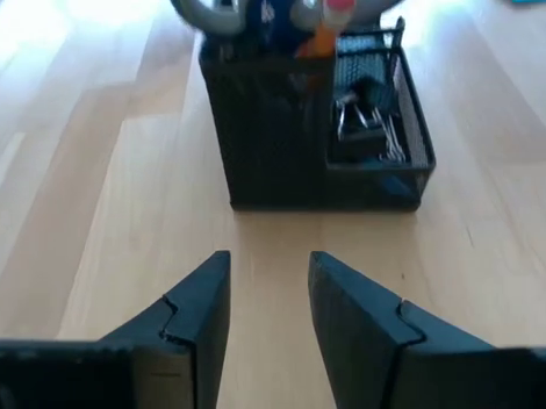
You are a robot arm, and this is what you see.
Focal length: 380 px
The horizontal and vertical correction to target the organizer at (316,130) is 1 inch to the right and 1 inch up.
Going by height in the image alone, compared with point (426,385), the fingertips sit higher.
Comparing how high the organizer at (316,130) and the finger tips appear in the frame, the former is higher.
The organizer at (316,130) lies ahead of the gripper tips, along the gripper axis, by 3 inches.
